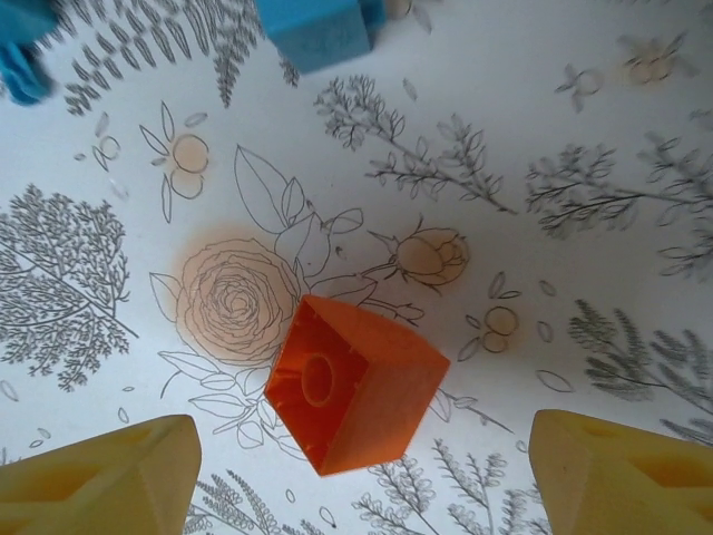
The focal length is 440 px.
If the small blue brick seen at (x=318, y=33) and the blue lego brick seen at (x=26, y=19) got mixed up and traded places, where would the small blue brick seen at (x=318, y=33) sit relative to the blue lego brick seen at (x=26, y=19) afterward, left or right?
left
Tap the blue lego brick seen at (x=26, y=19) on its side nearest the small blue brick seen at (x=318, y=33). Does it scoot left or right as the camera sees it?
left
